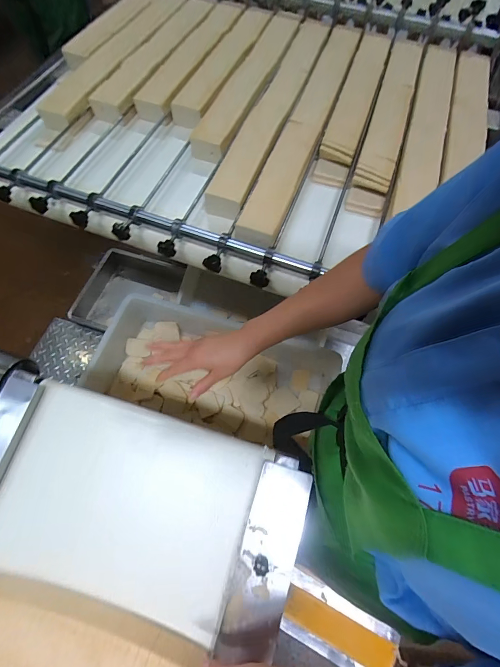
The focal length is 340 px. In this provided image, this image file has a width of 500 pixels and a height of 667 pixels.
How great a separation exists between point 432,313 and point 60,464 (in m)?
0.613

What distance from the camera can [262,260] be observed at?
0.657 meters

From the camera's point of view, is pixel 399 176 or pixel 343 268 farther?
pixel 399 176

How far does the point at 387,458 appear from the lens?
24.8cm

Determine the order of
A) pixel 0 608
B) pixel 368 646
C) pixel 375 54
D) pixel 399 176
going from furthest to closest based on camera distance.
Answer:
pixel 368 646, pixel 375 54, pixel 399 176, pixel 0 608

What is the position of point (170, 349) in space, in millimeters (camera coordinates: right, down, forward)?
(-121, 25, 522)

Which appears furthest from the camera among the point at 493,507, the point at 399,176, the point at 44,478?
the point at 399,176

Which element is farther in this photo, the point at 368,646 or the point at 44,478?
the point at 368,646

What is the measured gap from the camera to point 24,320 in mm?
1882

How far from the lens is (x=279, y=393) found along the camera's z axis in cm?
102.4

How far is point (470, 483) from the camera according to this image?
0.202 m

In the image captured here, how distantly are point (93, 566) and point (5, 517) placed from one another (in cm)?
16.1

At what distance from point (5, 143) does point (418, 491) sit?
3.817 feet

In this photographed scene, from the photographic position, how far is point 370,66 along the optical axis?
0.899 metres

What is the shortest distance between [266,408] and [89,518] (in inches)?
21.41

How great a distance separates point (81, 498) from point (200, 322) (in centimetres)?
62.5

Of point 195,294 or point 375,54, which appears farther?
point 195,294

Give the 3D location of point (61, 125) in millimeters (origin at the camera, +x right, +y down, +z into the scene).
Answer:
(-439, -483, 794)

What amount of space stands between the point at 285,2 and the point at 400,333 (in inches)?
54.00

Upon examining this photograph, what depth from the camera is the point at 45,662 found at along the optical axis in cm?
43.9

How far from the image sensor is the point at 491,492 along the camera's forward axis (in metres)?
0.195

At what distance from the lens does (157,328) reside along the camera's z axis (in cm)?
107.0

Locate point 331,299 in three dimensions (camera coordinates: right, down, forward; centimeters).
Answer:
(11.2, -4.7, 46.9)
